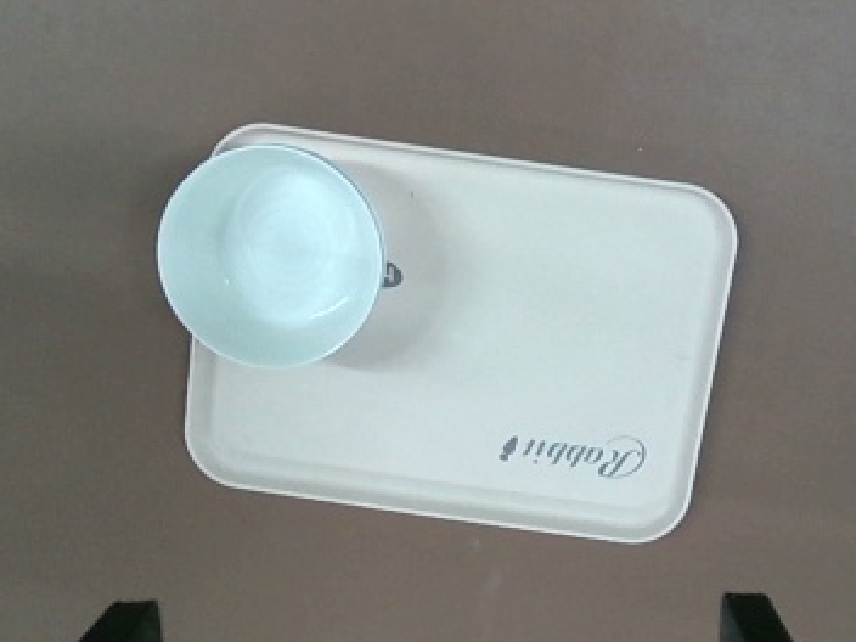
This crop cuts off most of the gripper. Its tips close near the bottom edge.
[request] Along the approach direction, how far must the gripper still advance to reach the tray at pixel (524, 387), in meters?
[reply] 0.400
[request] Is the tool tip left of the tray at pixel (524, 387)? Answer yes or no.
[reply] Yes.
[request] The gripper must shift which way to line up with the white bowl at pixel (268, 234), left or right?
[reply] left
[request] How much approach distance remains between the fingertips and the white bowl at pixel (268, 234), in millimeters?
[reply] 373
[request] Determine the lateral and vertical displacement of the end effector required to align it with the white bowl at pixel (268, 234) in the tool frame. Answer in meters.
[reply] left 0.124 / up 0.043
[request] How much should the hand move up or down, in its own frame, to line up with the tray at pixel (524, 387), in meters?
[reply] down 0.051
